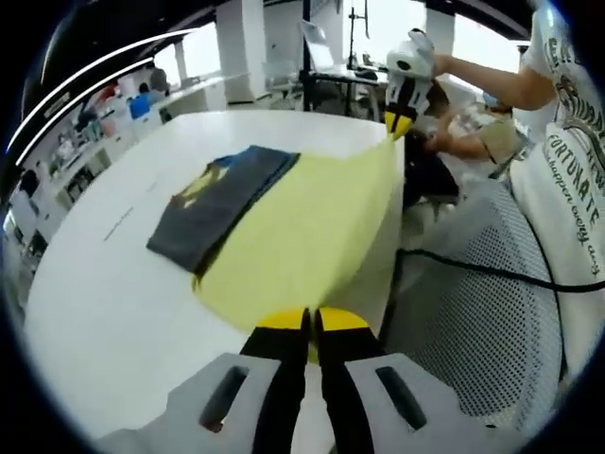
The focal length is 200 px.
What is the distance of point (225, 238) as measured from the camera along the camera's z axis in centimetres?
28.6

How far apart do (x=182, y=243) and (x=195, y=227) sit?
35 mm

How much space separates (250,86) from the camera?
3.125 meters

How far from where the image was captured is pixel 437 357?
0.430 ft

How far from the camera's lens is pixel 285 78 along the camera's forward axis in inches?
103.80

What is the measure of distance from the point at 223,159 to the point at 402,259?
0.432 m

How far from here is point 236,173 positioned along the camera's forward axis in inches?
15.30

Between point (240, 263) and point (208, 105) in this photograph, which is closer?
point (240, 263)

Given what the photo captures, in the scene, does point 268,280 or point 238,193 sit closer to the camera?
point 268,280

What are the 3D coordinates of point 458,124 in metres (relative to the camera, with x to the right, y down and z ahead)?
(0.776, -0.523, 0.749)

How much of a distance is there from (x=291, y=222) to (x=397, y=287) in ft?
0.588

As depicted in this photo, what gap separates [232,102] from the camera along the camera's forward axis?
3359mm

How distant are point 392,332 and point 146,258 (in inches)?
15.62

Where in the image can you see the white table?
[104,312]

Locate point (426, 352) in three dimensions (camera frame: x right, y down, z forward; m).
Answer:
(0.116, 0.129, 0.145)

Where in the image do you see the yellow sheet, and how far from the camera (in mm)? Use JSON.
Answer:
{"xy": [302, 236], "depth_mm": 284}

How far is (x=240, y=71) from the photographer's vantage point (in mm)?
2999

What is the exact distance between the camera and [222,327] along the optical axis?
203 mm

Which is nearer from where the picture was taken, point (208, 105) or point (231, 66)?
point (208, 105)
